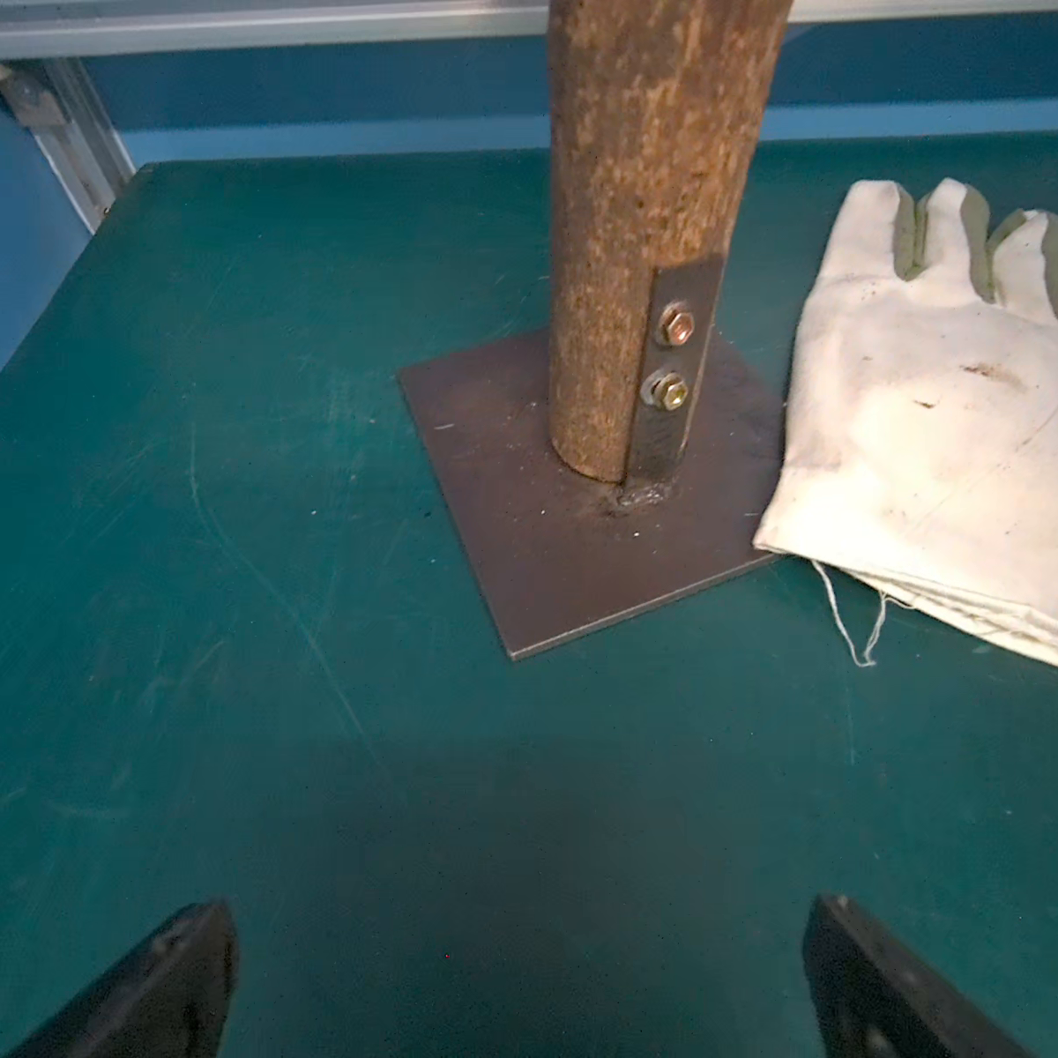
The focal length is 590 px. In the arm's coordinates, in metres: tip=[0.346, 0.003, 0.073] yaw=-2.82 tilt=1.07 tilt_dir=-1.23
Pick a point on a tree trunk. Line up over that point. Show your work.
Tree trunk: pixel (651, 229)
Going straight down, the gripper lands at: (534, 947)
Gap right in the picture ≈ 0.032 m
Gap up in the picture ≈ 0.134 m
Picture right, in the arm's axes = (cos(yaw), sin(yaw)) = (cos(-2.82), sin(-2.82)) = (-0.949, -0.316)
Picture up, in the arm's axes = (-sin(yaw), cos(yaw)) = (0.316, -0.949)
Move = gap right × picture right + gap up × picture up = 0.032 × (-0.949, -0.316) + 0.134 × (0.316, -0.949) = (0.012, -0.137) m
Goal = tip + move = (0.346, 0.003) + (0.012, -0.137) = (0.358, -0.134) m
Length of the move = √(0.012² + (-0.137)²) = 0.138 m
Lined up to begin with (within 0.02 m)? 0.138 ≥ 0.02, so no
